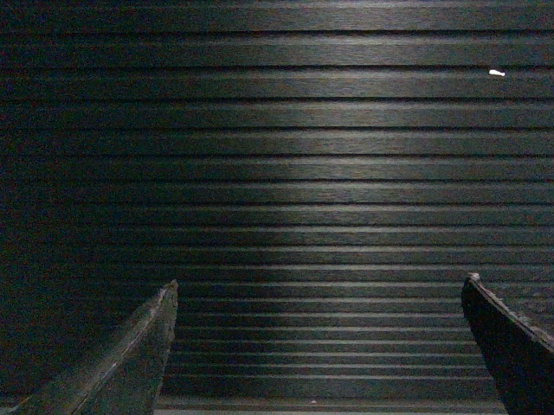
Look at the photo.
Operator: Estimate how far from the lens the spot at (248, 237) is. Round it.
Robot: 32 cm
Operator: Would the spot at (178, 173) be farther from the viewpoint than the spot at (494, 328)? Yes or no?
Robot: yes
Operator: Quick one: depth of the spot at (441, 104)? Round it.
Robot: 26 cm
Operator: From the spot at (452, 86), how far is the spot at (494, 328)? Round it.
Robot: 22 cm
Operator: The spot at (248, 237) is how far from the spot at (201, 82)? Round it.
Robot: 14 cm
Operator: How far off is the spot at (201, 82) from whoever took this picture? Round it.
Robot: 26 cm
